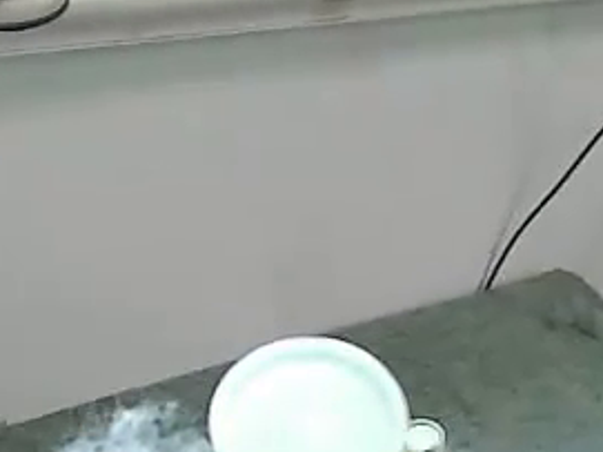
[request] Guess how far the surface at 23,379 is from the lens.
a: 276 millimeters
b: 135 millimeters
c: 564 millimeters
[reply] c
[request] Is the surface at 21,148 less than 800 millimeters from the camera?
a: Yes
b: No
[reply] a
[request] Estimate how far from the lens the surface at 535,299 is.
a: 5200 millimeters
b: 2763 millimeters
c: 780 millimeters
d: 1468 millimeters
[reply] c
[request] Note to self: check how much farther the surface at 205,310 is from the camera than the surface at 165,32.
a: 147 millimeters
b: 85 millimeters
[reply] a
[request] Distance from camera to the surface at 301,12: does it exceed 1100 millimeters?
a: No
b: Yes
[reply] a
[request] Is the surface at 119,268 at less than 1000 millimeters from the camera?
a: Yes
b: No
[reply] a
